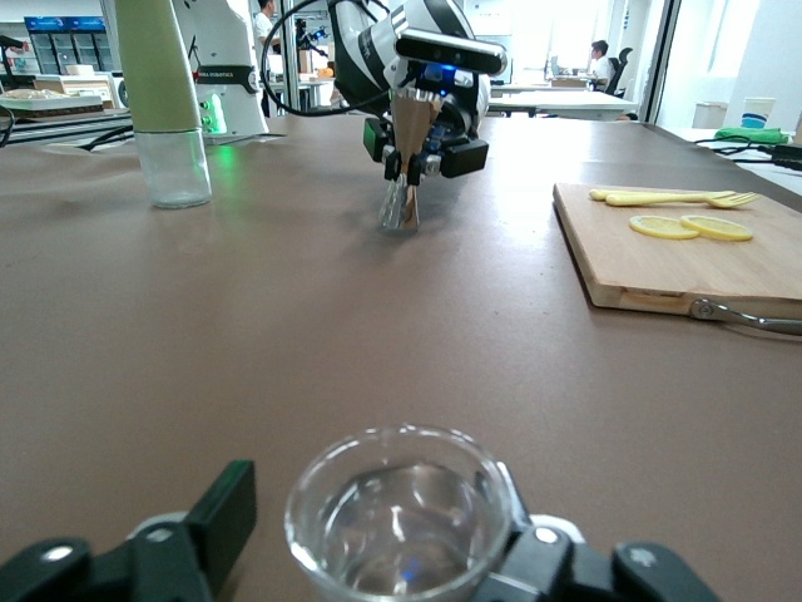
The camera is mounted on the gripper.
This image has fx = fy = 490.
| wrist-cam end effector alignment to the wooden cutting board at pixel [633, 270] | Right 17.3 cm, up 6.2 cm |
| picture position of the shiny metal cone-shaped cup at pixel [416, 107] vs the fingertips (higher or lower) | Higher |
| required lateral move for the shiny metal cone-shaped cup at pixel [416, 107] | Right |
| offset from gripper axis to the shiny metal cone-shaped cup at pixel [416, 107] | Right 2.4 cm, up 19.6 cm |
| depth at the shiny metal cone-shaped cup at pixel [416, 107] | 41.1 cm |
